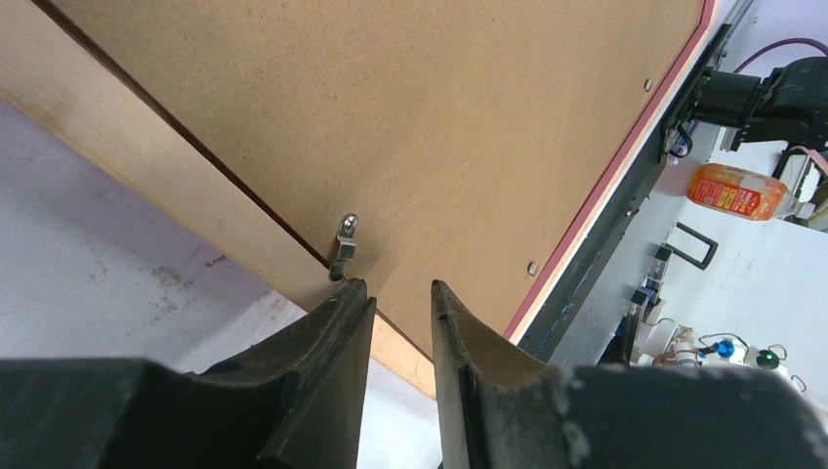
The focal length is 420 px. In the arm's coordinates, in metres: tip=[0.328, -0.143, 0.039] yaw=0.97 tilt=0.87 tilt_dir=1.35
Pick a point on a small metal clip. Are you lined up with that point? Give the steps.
Small metal clip: at (346, 249)
Where the gripper would land if lowered straight down: (353, 259)
Gap right in the picture ≈ -0.005 m
Gap up in the picture ≈ 0.010 m
Picture right, in the arm's axes = (cos(yaw), sin(yaw)) = (cos(0.97), sin(0.97)) = (0.565, 0.825)
Picture up, in the arm's axes = (-sin(yaw), cos(yaw)) = (-0.825, 0.565)
Move = gap right × picture right + gap up × picture up = -0.005 × (0.565, 0.825) + 0.010 × (-0.825, 0.565) = (-0.011, 0.002) m
Target = tip + move = (0.328, -0.143) + (-0.011, 0.002) = (0.317, -0.141) m
Length of the move = √((-0.011)² + 0.002²) = 0.011 m
Lined up (within 0.02 m)? 0.011 < 0.02, so yes
